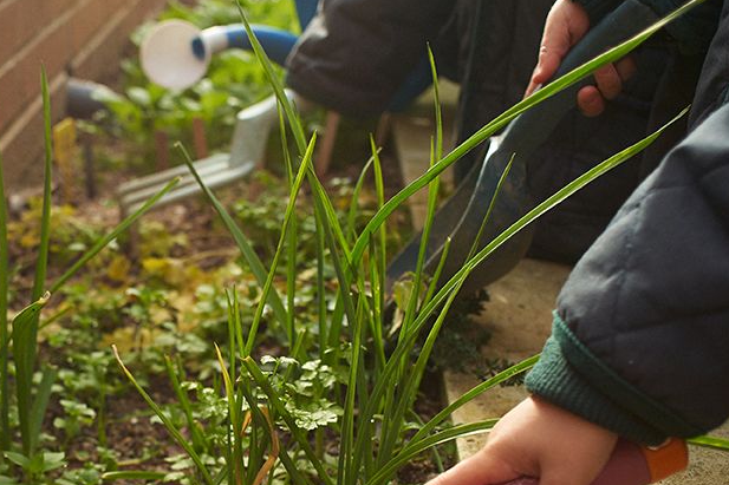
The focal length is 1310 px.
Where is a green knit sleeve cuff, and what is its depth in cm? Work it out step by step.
Location: (598, 391)
Edges: (541, 355), (691, 436)
Size in pixels = √((691 − 541)² + (436 − 355)²) = 170 px
Actual size ≈ 5.9 cm
Distance = focal length × actual size ÷ size in pixels = 1310 × 5.9 ÷ 170 = 45.5 cm
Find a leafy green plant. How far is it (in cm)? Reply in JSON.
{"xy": [363, 326], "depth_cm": 56.8}
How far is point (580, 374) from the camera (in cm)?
45.4
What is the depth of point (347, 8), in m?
0.886
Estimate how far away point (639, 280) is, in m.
0.449
